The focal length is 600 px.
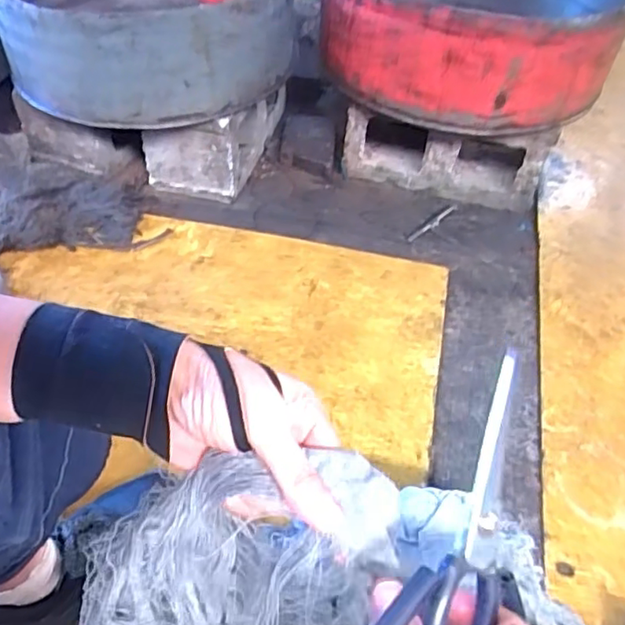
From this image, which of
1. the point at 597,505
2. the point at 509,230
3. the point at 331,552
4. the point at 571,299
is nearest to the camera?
the point at 331,552

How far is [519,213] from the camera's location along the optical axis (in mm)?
1174

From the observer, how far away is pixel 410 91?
39.80 inches

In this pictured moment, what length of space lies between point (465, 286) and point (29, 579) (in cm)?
77.8

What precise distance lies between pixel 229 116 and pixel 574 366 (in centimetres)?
70.9

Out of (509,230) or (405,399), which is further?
(509,230)

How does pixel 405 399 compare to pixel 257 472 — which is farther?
pixel 405 399

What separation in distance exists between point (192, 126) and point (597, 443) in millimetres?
826

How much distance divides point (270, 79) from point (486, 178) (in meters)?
0.460

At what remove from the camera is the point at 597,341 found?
99.3cm

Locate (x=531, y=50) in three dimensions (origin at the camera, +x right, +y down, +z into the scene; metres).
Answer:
(0.330, -0.397, 0.922)

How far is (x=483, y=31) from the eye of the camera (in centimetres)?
90.6

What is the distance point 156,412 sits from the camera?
0.302m

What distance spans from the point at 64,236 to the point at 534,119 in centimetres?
85.2

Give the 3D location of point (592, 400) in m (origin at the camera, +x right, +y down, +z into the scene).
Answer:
(0.412, 0.129, 0.914)

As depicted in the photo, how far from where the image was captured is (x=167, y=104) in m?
1.033

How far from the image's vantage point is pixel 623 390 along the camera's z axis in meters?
0.932

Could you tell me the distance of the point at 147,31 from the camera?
915 millimetres

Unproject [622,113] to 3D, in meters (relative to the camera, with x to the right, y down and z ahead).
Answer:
(0.712, -0.459, 1.415)

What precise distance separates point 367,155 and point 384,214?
15.1 cm

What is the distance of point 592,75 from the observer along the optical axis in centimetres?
102.7

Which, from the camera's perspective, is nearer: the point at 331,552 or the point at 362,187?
the point at 331,552

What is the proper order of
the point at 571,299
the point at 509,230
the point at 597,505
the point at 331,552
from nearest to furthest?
the point at 331,552
the point at 597,505
the point at 571,299
the point at 509,230
